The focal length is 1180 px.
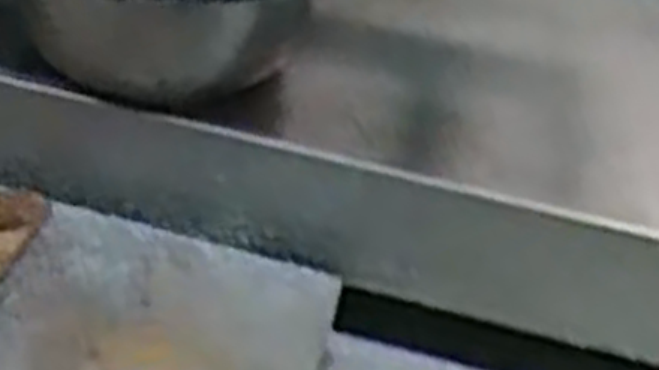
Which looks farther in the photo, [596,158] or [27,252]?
[596,158]

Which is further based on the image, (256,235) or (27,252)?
(256,235)

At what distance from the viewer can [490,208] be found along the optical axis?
62.2 cm

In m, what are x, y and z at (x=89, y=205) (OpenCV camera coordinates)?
(-0.134, 0.012, 0.648)

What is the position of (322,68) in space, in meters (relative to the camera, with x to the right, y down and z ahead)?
(-0.004, -0.067, 0.680)

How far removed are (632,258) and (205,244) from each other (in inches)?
8.61

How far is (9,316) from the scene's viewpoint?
54.8 centimetres

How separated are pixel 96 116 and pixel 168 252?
3.45 inches

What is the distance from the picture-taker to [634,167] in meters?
0.687

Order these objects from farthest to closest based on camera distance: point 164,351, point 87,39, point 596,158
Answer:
point 596,158 → point 87,39 → point 164,351

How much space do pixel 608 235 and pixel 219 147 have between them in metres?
0.204

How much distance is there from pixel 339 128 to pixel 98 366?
22.3 centimetres

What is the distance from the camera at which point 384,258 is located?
0.651m

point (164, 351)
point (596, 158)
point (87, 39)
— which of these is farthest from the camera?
point (596, 158)

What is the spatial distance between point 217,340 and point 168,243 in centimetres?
7.9

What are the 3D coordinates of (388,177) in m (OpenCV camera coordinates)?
(0.030, -0.004, 0.628)

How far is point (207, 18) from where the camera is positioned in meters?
0.595

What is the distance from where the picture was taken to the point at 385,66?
0.699 meters

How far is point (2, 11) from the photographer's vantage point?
0.675 meters

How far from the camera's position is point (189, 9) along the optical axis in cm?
59.3

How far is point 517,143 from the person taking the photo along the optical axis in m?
0.679

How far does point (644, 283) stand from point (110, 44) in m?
0.303
